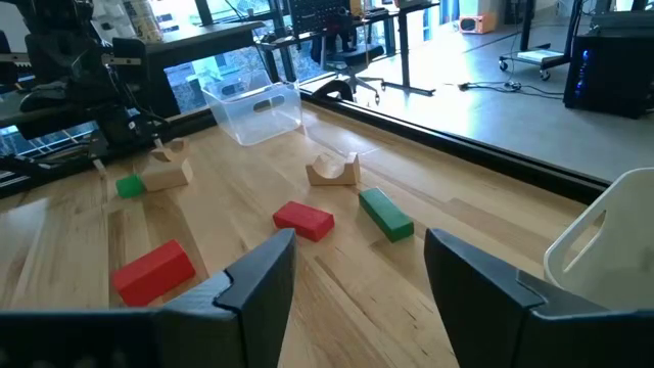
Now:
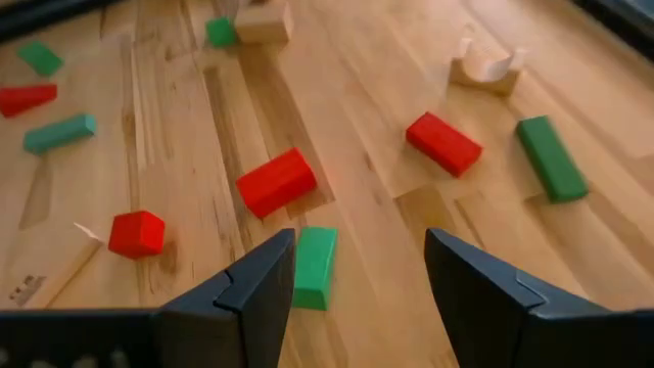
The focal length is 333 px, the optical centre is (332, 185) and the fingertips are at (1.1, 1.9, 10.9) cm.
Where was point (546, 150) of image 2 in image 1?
[378, 205]
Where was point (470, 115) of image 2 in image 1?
[326, 201]
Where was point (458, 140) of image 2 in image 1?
[312, 213]
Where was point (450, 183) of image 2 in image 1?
[311, 246]
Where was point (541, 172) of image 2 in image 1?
[378, 221]
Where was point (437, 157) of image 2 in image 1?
[298, 230]
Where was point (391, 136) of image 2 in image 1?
[264, 225]
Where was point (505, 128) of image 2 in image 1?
[353, 204]
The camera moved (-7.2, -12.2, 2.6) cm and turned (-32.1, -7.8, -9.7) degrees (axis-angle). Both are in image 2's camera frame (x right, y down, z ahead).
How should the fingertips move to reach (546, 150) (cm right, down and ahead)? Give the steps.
In image 1: (378, 205)
Lens distortion: small
With the camera's turn undone = (378, 205) rotated by (32.1, 7.8, 9.7) degrees = (449, 15)
Disparity in y = 15 - 150 = -135 px
Pixels from centre = 15 - 185 = -170 px
Depth = (focal length · move down - pixels from centre · move ahead) / disparity = (333 · (-12.2) - (-170) · 2.6) / (-135) = (-4062.6 - (-442)) / (-135) = -3620.6 / (-135) = 26.8 cm
Right of the camera = (x - centre x) · depth / focal length = (546 - 332) · 26.8 / 333 = 17.2 cm
Down from the camera = (y - centre y) · depth / focal length = (150 - 185) · 26.8 / 333 = -2.8 cm
From the fingertips = (right, down, depth) - fingertips = (17.2, -2.8, 26.8) - (1.1, 1.9, 10.9) = (16.1, -4.7, 15.9) cm
Between the fingers? no
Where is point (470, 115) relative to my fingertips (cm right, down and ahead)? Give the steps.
In image 1: (326, 201)
Lens distortion: small
With the camera's turn undone = (326, 201) rotated by (32.1, 7.8, 9.7) degrees = (390, 1)
Disparity in y = 1 - 115 = -114 px
Pixels from centre = 1 - 185 = -184 px
Depth = (focal length · move down - pixels from centre · move ahead) / disparity = (333 · (-12.2) - (-184) · 2.6) / (-114) = (-4062.6 - (-478.4)) / (-114) = -3584.2 / (-114) = 31.4 cm
Right of the camera = (x - centre x) · depth / focal length = (470 - 332) · 31.4 / 333 = 13.0 cm
Down from the camera = (y - centre y) · depth / focal length = (115 - 185) · 31.4 / 333 = -6.6 cm
From the fingertips = (right, down, depth) - fingertips = (13.0, -6.6, 31.4) - (1.1, 1.9, 10.9) = (11.9, -8.5, 20.5) cm
Between the fingers? no
